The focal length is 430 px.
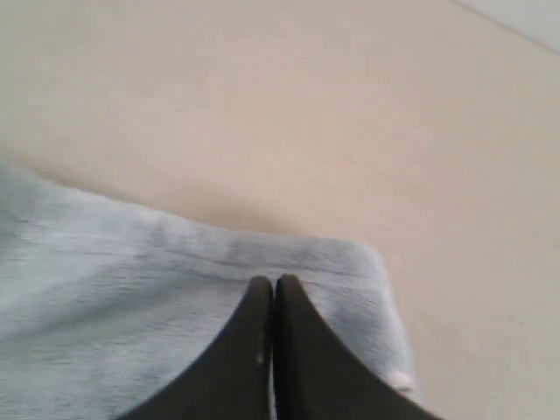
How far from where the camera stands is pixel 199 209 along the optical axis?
0.213 m

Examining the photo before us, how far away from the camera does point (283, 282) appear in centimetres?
11.1

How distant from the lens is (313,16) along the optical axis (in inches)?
10.93

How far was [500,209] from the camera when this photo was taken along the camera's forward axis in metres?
0.265

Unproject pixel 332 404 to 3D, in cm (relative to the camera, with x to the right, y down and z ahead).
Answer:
(0.8, 3.1, 6.3)

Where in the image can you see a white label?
(402, 381)

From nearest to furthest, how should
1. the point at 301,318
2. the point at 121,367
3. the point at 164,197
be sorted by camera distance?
the point at 301,318 < the point at 121,367 < the point at 164,197

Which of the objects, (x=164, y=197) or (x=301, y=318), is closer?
(x=301, y=318)

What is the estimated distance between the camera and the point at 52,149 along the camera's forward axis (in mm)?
204

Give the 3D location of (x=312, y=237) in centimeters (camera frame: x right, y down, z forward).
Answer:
(1.7, 2.2, 21.5)

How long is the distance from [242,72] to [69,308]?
0.496 ft

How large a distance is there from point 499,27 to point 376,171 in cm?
16.9

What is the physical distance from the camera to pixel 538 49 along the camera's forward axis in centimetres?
32.6

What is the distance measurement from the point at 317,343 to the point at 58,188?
15.9 cm

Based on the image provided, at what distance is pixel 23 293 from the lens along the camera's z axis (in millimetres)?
178

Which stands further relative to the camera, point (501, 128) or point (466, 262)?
point (501, 128)

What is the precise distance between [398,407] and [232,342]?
0.106 feet

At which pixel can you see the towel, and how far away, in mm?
[106, 290], 185 mm

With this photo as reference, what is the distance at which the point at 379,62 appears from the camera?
0.279 metres
